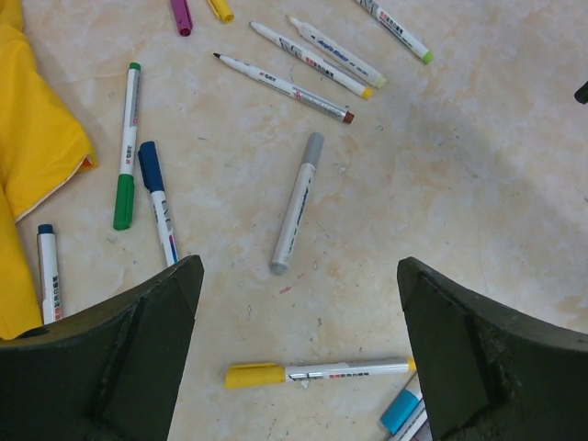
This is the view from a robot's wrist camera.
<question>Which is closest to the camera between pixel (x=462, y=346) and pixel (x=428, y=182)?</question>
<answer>Pixel (x=462, y=346).</answer>
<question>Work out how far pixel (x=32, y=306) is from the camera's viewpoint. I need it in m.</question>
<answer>Around 0.235 m.</answer>
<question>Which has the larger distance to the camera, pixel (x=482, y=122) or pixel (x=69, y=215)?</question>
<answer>Pixel (x=482, y=122).</answer>
